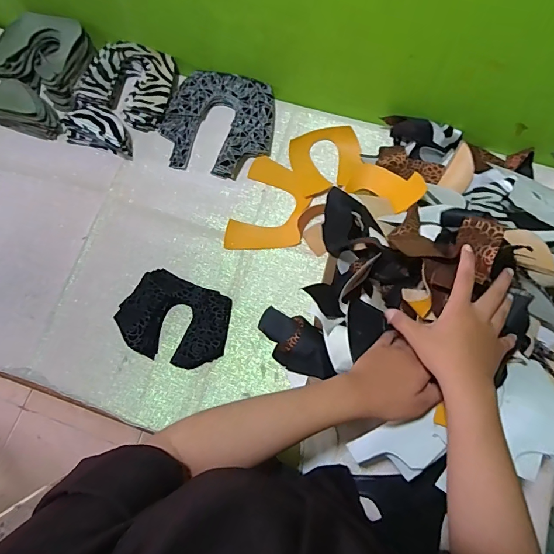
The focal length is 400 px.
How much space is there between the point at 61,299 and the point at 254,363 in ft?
1.089

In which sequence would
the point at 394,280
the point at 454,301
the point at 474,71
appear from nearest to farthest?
the point at 454,301, the point at 394,280, the point at 474,71

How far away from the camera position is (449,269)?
44.6 cm

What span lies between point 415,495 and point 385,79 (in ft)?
1.966

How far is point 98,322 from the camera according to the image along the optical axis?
62.9 centimetres

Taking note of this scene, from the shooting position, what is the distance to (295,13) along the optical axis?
22.74 inches

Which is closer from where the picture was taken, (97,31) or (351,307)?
(351,307)

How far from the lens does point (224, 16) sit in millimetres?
621

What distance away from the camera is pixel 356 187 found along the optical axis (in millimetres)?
629

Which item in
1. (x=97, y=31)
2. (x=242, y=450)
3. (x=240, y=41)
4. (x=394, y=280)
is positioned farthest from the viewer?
(x=97, y=31)

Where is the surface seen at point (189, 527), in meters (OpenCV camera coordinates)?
(-0.054, 0.153, 0.245)

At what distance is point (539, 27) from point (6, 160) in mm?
851

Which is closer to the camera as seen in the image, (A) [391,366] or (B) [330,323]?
(A) [391,366]

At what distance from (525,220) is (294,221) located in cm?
32.6

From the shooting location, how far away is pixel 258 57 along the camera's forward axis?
67.9 cm

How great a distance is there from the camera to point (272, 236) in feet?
2.157

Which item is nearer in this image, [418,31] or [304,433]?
[304,433]

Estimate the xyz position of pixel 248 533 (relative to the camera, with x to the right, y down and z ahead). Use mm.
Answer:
(-19, 165, 257)

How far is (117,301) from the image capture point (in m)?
0.636

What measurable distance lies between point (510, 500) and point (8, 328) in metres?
0.703

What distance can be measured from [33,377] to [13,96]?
48.0 cm

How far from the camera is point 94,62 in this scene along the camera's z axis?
2.418 feet

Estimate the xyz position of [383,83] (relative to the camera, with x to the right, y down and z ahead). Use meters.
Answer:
(0.167, -0.306, 0.634)
